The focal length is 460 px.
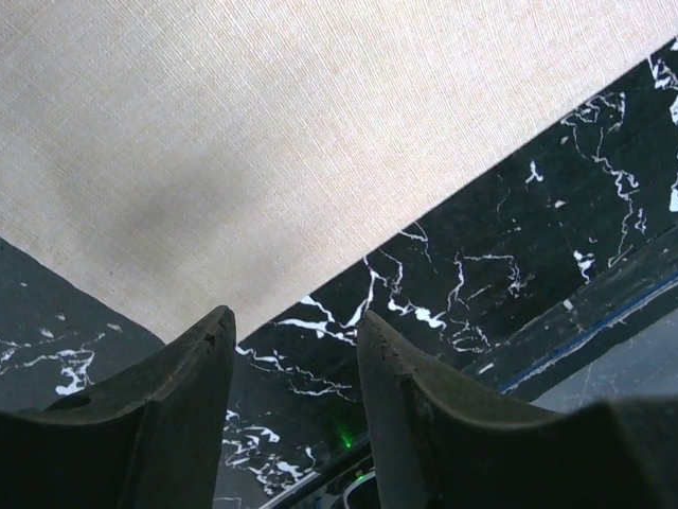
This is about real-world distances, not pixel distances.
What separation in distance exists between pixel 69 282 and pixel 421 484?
0.552 feet

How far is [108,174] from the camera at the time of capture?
159 mm

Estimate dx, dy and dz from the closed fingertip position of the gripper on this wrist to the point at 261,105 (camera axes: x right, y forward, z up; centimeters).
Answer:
(-1.3, 1.2, 7.2)

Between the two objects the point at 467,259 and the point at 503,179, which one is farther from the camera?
the point at 467,259

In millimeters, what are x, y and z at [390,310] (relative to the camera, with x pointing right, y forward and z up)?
(29, 270, -32)

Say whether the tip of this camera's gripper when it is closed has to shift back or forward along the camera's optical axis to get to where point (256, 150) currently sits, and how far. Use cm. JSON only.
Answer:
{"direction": "forward", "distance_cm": 2.3}

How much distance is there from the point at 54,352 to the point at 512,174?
0.236 meters

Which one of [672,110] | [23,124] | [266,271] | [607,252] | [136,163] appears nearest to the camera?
[23,124]

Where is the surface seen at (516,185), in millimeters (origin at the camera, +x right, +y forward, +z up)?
(89, 240, 35)

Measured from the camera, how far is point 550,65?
19.4 cm

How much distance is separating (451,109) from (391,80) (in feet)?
0.109

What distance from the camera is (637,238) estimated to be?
315 mm

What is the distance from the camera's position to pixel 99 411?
0.062 m

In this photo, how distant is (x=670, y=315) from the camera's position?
416mm

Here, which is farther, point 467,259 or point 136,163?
point 467,259

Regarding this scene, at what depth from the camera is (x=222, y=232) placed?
19.3cm

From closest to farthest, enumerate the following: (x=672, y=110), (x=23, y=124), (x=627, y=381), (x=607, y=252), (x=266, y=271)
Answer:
(x=23, y=124)
(x=266, y=271)
(x=672, y=110)
(x=607, y=252)
(x=627, y=381)

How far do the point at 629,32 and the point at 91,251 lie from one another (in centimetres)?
23.9

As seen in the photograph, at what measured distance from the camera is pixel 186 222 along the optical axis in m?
0.183

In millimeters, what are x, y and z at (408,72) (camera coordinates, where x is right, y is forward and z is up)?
(25, 172, 67)

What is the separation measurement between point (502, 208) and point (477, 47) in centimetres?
9.5

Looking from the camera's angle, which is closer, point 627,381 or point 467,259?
point 467,259

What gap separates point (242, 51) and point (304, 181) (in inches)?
2.24

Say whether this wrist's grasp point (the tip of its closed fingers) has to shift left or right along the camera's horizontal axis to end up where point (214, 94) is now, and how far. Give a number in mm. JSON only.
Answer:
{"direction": "left", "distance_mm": 28}

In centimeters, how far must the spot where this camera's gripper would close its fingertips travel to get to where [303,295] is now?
8.6

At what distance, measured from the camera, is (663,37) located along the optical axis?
0.688 feet

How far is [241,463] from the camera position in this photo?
1.078 feet
